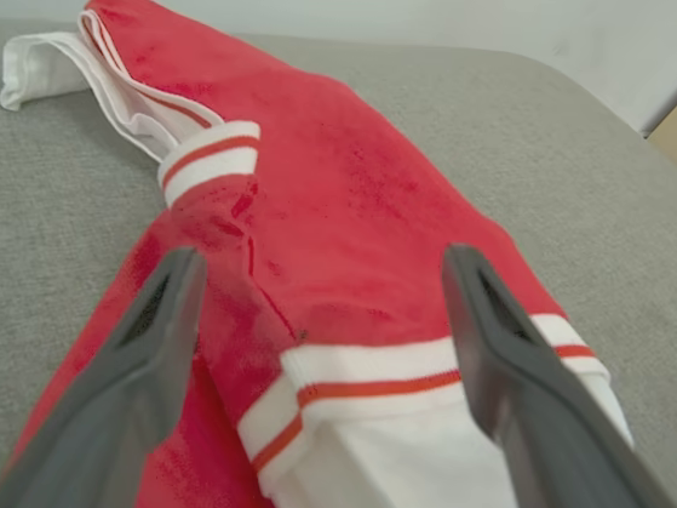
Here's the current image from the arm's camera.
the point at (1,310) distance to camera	17.5 cm
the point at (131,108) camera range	23.8 cm
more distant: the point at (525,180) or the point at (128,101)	the point at (525,180)
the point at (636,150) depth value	51.8 cm
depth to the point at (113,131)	24.9 cm
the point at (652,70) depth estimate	115.8 cm
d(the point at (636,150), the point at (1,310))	50.5 cm
